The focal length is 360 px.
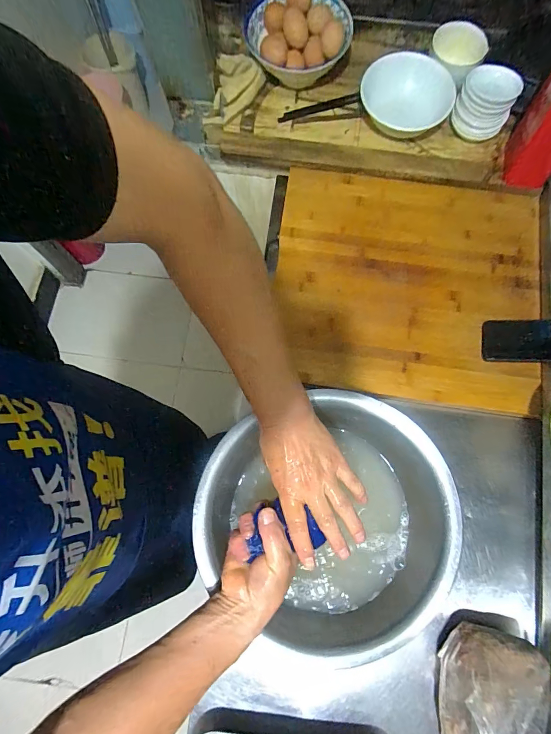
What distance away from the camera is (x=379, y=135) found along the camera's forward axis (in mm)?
757

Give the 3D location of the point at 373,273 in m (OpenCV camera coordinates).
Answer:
(0.187, -0.163, 0.688)

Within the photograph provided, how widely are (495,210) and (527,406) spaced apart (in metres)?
0.386

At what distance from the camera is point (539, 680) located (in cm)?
38.1

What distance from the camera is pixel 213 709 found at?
1.527 ft

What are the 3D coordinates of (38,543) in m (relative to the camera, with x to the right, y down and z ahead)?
(-0.144, 0.110, 0.214)

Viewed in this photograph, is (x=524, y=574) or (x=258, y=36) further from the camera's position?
(x=258, y=36)

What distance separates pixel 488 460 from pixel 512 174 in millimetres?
534

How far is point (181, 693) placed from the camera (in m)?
0.307

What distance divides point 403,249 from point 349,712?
78.0 cm

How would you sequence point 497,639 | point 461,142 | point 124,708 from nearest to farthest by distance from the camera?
1. point 124,708
2. point 497,639
3. point 461,142

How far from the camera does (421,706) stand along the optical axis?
17.96 inches

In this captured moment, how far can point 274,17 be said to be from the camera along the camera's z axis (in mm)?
773

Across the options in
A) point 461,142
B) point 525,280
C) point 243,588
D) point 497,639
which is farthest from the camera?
point 461,142

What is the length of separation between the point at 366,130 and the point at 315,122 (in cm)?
10.1

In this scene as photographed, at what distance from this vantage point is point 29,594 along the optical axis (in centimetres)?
21.1

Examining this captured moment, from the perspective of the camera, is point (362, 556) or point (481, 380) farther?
point (481, 380)

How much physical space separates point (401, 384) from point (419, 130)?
0.487 m

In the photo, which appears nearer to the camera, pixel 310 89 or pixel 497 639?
pixel 497 639

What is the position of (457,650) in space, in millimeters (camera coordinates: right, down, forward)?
(251, 391, 422)

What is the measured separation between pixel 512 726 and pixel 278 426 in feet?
1.507

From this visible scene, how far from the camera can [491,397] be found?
0.592 m

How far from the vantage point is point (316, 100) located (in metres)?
0.819
